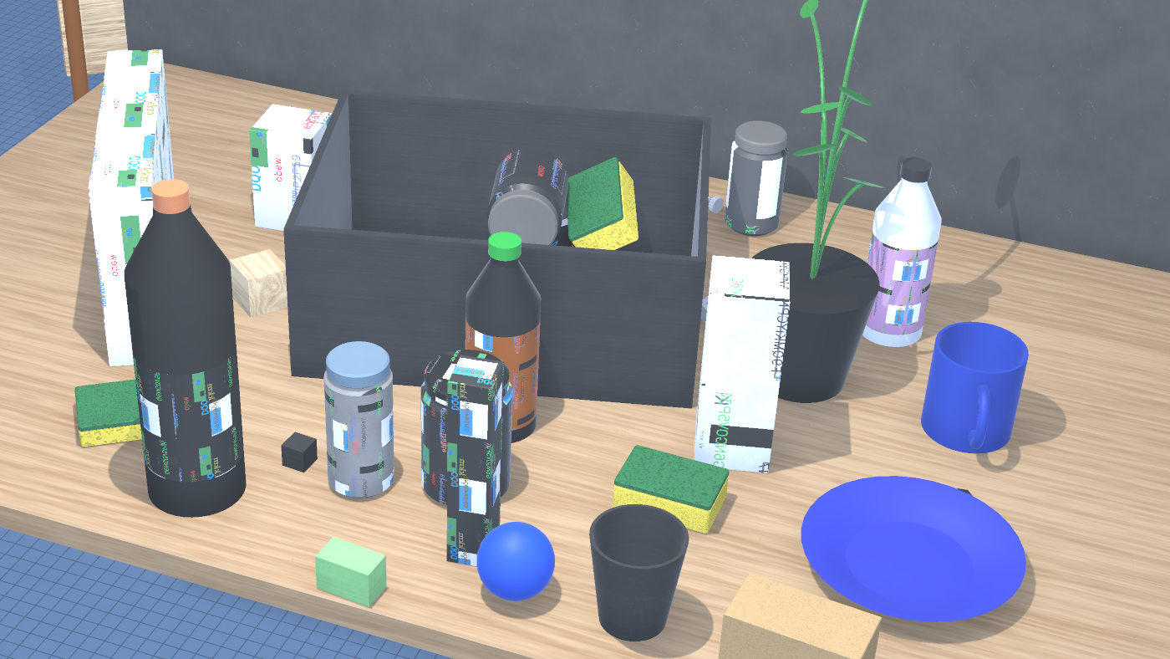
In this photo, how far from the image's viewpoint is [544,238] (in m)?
1.853

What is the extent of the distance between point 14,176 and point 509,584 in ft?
3.088

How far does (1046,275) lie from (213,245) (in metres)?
0.979

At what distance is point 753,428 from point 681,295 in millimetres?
145

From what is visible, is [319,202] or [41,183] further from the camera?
[41,183]

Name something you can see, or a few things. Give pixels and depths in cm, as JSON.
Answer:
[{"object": "box", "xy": [282, 160], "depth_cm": 199.1}]

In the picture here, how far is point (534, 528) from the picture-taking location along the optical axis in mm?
1533

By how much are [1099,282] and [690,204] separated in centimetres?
46.8

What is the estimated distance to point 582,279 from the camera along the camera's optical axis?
172.2 cm

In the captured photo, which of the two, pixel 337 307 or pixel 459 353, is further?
pixel 337 307

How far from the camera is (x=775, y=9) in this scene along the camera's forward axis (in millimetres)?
2055

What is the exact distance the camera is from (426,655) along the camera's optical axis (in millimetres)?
2780

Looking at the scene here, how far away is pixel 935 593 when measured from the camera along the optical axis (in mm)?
1576

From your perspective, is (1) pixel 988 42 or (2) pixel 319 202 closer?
(2) pixel 319 202

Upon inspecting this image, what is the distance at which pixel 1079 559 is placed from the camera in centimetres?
163.0

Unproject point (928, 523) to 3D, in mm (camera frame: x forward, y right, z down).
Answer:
(1653, 313, 177)

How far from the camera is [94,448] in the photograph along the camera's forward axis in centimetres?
169.7

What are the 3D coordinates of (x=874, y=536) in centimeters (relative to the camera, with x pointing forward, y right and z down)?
(163.7, 26.1, 18.6)
